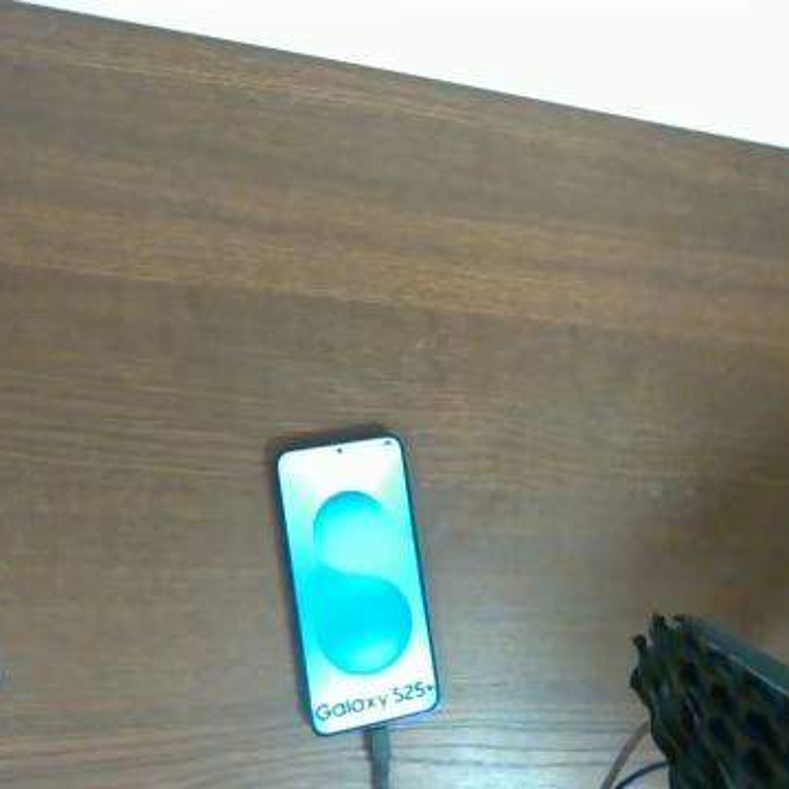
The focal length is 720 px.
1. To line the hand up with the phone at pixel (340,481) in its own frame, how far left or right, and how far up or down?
0.006 meters to the right and 0.145 meters down.
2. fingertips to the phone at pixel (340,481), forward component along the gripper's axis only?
0.265 meters.
